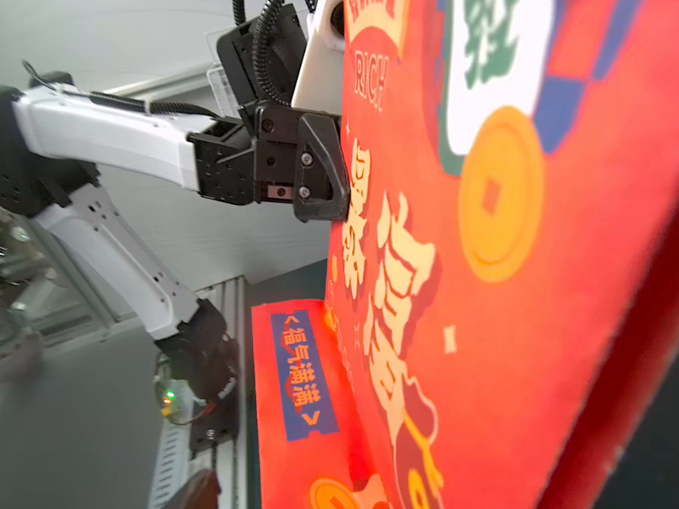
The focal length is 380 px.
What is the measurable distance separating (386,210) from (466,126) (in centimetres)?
6.1

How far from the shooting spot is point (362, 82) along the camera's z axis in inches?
6.96

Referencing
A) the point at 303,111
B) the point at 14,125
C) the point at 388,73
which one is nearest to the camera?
the point at 388,73

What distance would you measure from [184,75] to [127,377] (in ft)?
1.672

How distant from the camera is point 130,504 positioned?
0.494 metres

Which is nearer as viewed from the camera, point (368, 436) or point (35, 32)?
point (368, 436)

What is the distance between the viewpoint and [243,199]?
38.7 cm

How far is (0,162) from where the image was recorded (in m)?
0.403

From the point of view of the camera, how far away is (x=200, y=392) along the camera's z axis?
1.888ft

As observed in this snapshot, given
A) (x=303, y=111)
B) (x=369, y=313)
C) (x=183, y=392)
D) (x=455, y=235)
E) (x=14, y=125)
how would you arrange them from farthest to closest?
(x=183, y=392) → (x=14, y=125) → (x=303, y=111) → (x=369, y=313) → (x=455, y=235)

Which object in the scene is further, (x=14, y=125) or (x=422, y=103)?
(x=14, y=125)

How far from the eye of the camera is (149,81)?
0.684 metres

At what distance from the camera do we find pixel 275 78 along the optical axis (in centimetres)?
31.8

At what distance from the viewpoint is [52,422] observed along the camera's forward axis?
0.648 meters

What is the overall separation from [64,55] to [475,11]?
784 mm

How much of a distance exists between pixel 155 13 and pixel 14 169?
37.4 cm

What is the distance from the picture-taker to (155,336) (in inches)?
20.54

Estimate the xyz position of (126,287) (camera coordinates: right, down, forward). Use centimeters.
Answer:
(-26.5, 4.0, 48.9)

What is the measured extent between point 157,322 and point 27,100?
260 mm

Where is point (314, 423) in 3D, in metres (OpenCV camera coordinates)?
(-0.012, 0.080, 0.189)

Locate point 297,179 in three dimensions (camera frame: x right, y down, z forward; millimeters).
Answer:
(-31, -53, 295)

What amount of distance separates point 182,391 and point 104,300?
37.8cm
